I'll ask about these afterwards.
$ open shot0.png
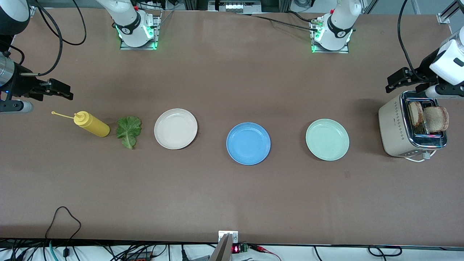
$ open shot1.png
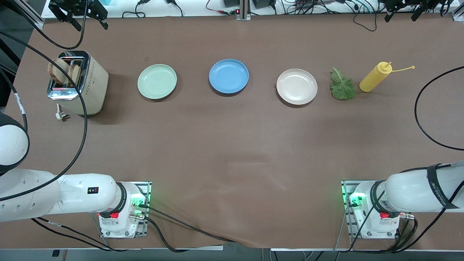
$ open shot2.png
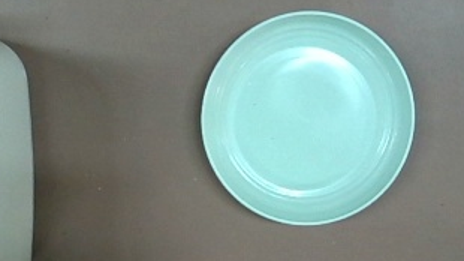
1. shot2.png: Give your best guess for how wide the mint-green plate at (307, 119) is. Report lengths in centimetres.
approximately 20.0 centimetres
